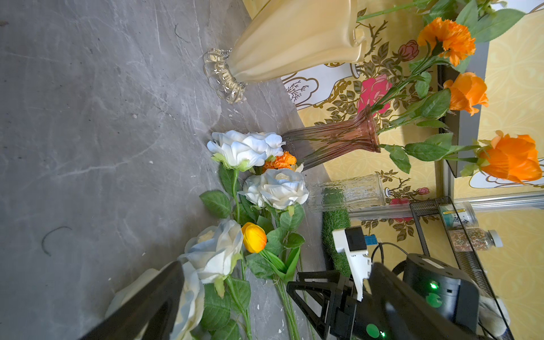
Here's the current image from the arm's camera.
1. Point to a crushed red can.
not in view
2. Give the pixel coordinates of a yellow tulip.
<254, 238>
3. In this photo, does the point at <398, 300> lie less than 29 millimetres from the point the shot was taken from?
no
